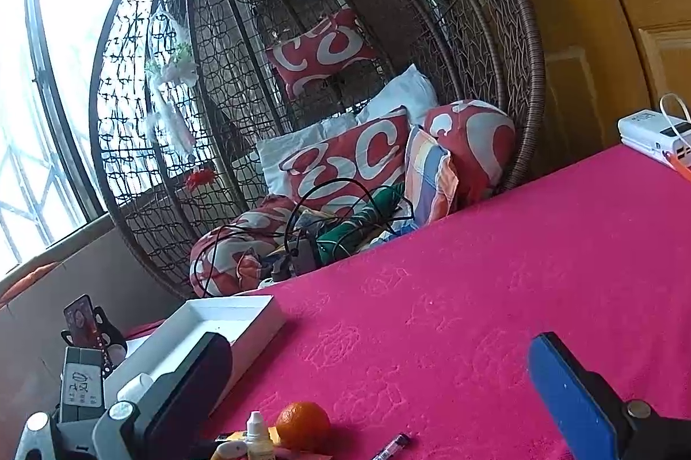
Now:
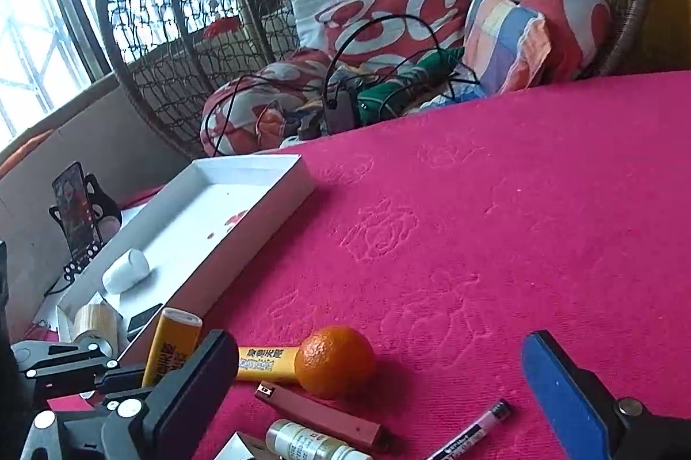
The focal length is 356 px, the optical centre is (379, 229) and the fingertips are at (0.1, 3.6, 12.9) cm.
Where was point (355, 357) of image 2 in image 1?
[317, 419]
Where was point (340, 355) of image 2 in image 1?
[306, 416]
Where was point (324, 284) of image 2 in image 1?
[295, 388]
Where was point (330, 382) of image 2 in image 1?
[298, 436]
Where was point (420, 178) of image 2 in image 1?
[363, 306]
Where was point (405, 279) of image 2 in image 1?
[350, 376]
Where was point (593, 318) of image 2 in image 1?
[477, 380]
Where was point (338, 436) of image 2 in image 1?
out of view
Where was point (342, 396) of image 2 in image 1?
[309, 448]
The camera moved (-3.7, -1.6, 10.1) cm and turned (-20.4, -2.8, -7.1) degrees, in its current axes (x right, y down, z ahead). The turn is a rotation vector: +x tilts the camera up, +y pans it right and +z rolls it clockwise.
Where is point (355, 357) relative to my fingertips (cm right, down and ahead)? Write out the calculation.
Match in image 1: (317, 419)
Lens distortion: too large to triangulate
Depth ≈ 15.8 cm
Right of the camera ≈ -1.2 cm
Down from the camera ≈ 6.0 cm
Offset = (right, down, depth) - fingertips = (-1.2, 6.0, 15.8) - (0.1, 3.6, 12.9) = (-1.3, 2.4, 2.9) cm
If I closed now, would that point be between the fingertips? no
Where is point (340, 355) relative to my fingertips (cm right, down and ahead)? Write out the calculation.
Match in image 1: (306, 416)
Lens distortion: too large to triangulate
Depth ≈ 15.6 cm
Right of the camera ≈ -1.8 cm
Down from the camera ≈ 5.8 cm
Offset = (right, down, depth) - fingertips = (-1.8, 5.8, 15.6) - (0.1, 3.6, 12.9) = (-1.9, 2.2, 2.7) cm
If I closed now, would that point be between the fingertips? no
